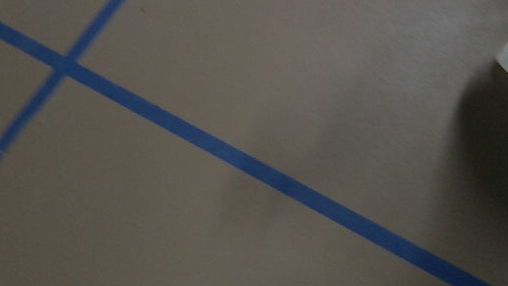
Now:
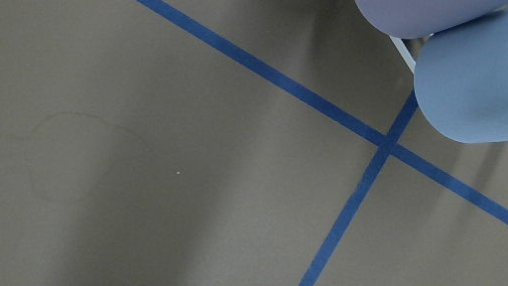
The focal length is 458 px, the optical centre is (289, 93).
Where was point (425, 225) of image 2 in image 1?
out of view
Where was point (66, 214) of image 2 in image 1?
out of view
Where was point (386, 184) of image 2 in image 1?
out of view
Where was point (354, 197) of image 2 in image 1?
out of view
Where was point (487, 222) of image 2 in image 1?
out of view
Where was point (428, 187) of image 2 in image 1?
out of view
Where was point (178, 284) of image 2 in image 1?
out of view
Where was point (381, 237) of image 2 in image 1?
out of view
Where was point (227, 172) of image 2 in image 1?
out of view
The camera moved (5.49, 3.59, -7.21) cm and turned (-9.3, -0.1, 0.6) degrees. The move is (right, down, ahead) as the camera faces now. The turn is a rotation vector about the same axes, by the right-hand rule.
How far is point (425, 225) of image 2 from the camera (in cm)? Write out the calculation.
Same point in image 1: out of view, so can't triangulate
Estimated depth ≈ 34.6 cm
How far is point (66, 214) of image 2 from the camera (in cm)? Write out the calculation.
Same point in image 1: out of view, so can't triangulate
Estimated depth ≈ 33.8 cm
